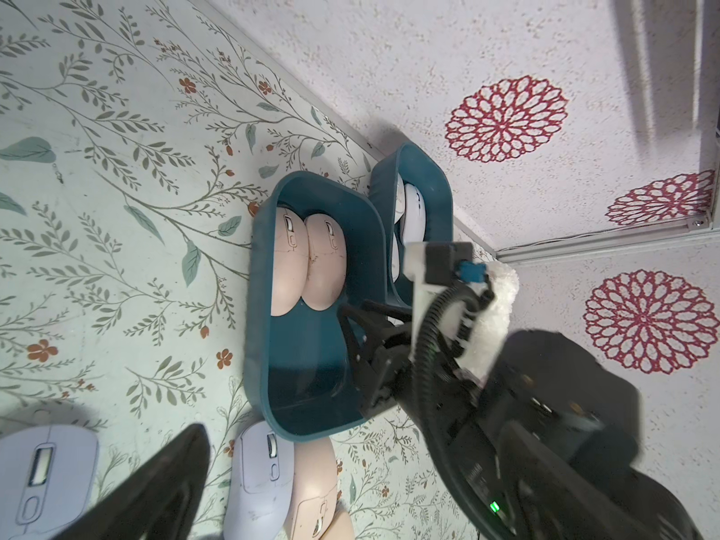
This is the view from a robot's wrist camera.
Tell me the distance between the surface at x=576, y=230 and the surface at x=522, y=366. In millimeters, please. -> 727
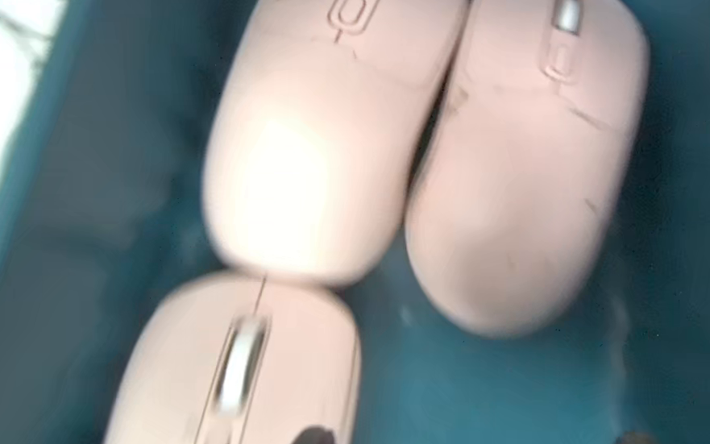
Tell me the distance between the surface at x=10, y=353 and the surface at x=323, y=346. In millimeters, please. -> 67
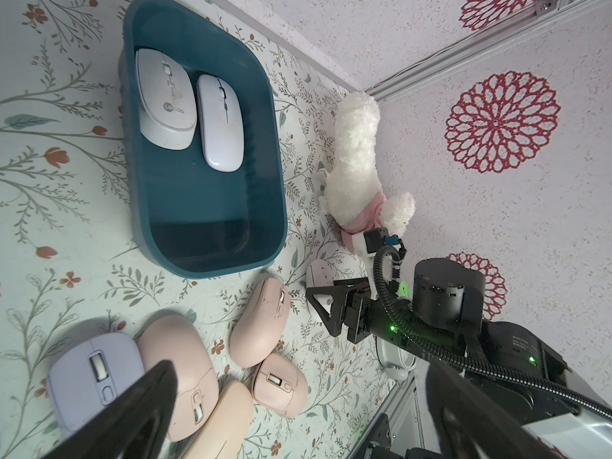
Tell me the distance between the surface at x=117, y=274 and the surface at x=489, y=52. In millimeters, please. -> 795
